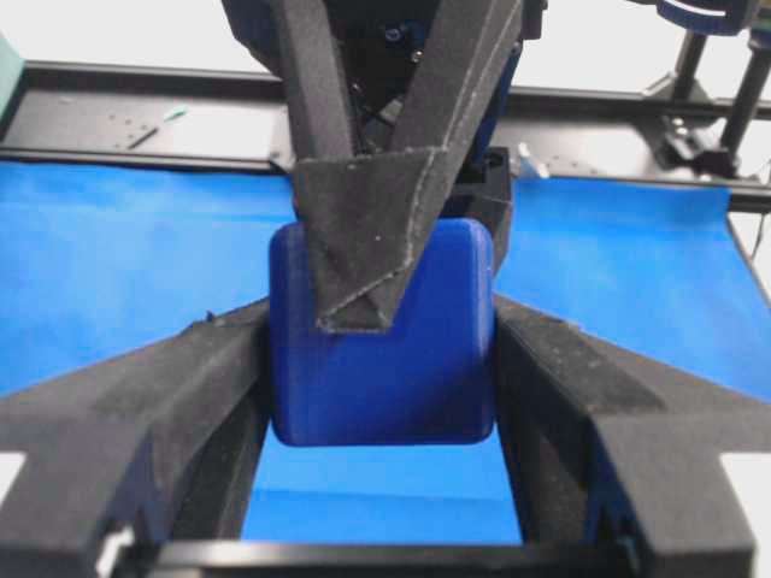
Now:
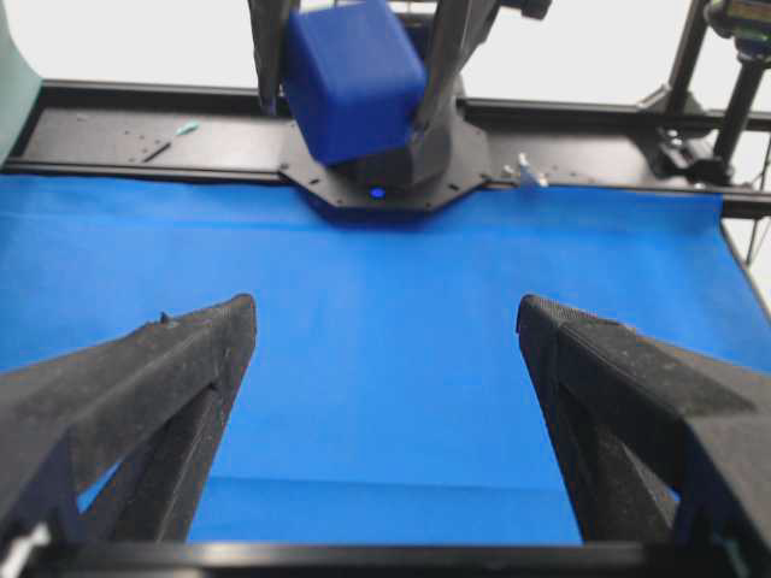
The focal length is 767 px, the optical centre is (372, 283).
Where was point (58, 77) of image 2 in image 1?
[40, 59]
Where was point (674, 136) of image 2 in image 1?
[679, 125]
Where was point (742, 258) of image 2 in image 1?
[748, 253]
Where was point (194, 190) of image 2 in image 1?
[181, 179]
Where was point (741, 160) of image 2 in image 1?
[747, 150]
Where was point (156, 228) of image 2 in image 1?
[140, 218]
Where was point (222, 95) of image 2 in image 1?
[212, 79]
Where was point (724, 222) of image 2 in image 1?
[730, 215]
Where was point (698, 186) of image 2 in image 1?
[703, 178]
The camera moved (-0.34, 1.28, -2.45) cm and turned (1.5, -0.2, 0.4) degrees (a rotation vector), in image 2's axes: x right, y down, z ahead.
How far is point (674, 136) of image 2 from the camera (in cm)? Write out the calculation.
Same point in image 1: (679, 125)
Lens distortion: small
Without the rotation = (679, 125) rotated by (-1.5, 0.2, -0.4) degrees = (680, 143)
Disparity in y = 143 - 136 = 7 px, too small to triangulate
Estimated depth: about 84.2 cm
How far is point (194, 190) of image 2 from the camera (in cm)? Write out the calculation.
Same point in image 1: (181, 179)
Lens distortion: small
Without the rotation = (181, 179) rotated by (-1.5, 0.2, -0.4) degrees = (184, 201)
Disparity in y = 201 - 190 = 11 px
Pixels from centre = 201 - 283 = -82 px
Depth = (focal length * move down - pixels from centre * move ahead) / disparity = (767 * 1.28 - (-82) * (-2.45)) / 11 = (981.76 - 200.9) / 11 = 780.86 / 11 = 71.0 cm
